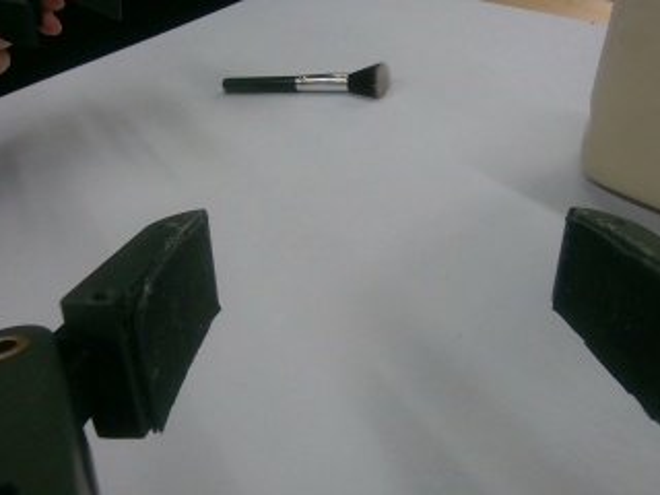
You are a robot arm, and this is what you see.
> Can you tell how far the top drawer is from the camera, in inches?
Not in the image.
> What's the distance from my viewpoint to the spot at pixel <467, 85>, in inches?
13.1 inches.
